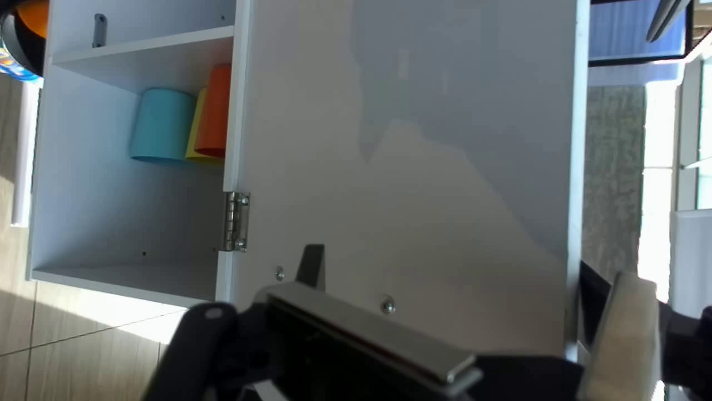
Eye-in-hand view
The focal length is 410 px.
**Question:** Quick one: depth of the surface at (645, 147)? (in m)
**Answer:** 2.150m

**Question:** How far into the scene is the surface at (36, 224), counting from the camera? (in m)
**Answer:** 0.410m

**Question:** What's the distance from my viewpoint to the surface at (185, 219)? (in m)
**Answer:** 0.582m

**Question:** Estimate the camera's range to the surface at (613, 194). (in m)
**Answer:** 2.175m

